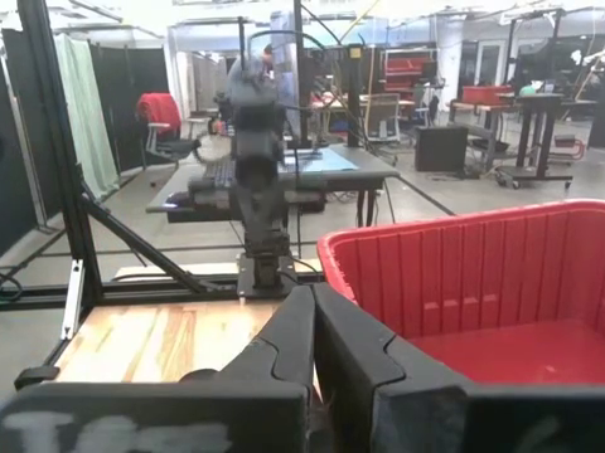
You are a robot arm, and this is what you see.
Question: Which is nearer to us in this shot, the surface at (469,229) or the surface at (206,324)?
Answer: The surface at (469,229) is closer.

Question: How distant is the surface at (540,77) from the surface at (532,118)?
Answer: It comes to 45.8cm.

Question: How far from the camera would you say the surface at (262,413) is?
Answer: Roughly 3.6cm.

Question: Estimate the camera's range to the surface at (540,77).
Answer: It's roughly 481.1cm from the lens.

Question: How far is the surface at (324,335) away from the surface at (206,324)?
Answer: ~70.8cm

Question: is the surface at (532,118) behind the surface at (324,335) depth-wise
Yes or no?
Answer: yes

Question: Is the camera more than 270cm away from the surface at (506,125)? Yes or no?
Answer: yes

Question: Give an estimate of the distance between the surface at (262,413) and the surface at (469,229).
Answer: Around 64.1cm, point to point.

